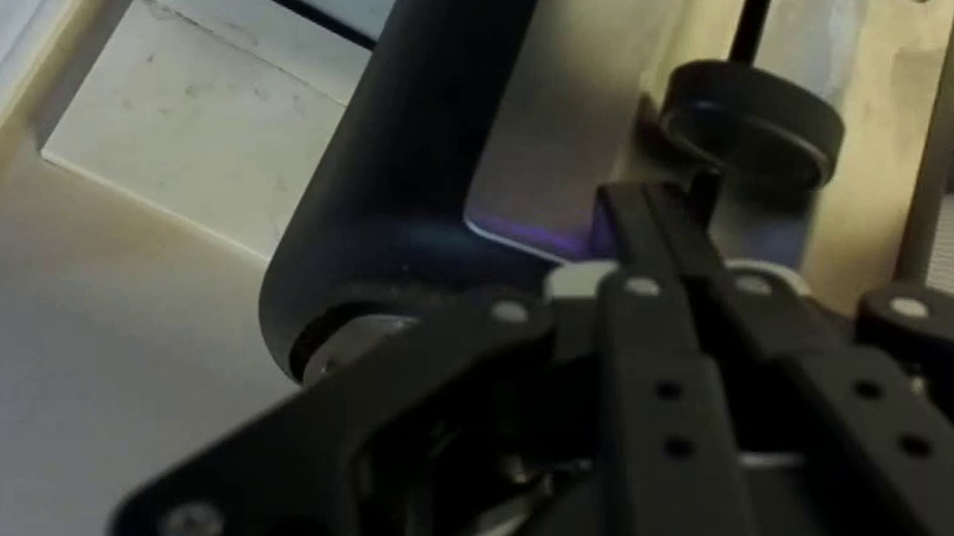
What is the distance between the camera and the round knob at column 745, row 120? 16.9 cm or so.
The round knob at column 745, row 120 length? Roughly 3.3 cm at its longest.
